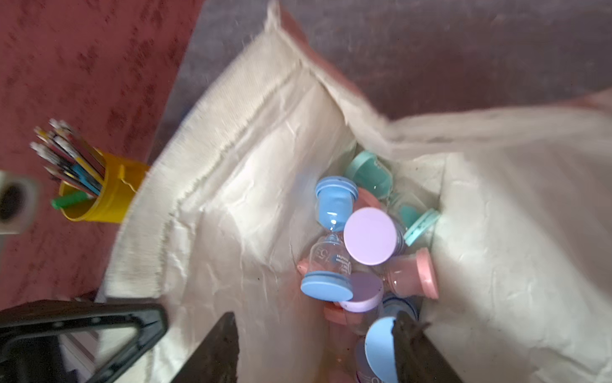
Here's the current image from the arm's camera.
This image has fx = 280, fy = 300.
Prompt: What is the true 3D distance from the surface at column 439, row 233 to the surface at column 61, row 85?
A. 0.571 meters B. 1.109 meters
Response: A

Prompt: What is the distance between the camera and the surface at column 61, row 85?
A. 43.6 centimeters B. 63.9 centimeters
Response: A

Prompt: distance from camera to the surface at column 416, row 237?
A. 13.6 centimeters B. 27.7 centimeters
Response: B

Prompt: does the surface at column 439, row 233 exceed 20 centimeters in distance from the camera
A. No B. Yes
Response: B

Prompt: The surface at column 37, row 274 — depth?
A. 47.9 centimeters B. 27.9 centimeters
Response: A

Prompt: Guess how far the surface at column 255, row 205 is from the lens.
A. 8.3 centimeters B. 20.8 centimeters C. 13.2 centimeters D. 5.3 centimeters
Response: B

